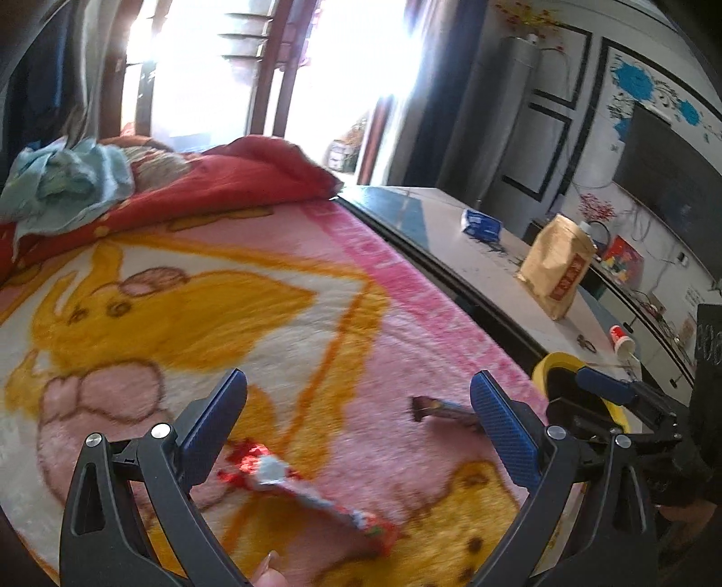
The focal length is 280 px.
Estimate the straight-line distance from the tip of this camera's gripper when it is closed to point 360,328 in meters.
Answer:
0.130

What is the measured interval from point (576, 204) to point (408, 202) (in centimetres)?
156.3

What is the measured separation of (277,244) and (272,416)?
227mm

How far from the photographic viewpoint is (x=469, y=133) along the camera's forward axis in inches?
69.45

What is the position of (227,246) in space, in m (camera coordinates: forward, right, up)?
(0.308, -0.161, 0.061)

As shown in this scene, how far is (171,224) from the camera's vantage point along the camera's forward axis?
1.042 ft

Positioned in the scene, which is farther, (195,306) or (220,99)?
(220,99)

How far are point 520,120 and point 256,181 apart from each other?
2270 mm

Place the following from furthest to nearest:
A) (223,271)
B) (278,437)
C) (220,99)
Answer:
(220,99) > (223,271) > (278,437)

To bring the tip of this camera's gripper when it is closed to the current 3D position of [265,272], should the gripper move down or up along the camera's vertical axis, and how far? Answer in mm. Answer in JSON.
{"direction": "up", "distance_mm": 60}

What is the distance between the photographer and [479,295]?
64.0cm

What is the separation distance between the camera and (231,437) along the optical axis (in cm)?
15.1

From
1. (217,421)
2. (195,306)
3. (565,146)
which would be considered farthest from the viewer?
(565,146)

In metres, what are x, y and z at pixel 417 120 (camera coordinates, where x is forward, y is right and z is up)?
(1.475, 0.365, 1.115)

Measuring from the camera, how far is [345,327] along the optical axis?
256 mm

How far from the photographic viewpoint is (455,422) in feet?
0.655

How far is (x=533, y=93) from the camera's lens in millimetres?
1469

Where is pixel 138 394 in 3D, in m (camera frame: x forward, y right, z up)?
(0.146, -0.162, -0.072)

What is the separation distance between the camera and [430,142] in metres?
1.658

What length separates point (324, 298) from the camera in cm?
28.0

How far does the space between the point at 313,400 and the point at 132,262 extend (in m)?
0.263

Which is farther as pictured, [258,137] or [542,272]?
[542,272]

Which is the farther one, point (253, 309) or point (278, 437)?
point (253, 309)

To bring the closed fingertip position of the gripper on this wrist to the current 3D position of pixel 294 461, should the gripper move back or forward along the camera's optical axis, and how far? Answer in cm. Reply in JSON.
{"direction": "forward", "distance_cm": 2.1}

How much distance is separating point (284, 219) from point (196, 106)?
1.268m

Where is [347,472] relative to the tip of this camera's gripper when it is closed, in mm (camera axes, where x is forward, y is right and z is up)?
(23, -8, -79)

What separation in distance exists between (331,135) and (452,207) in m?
1.909
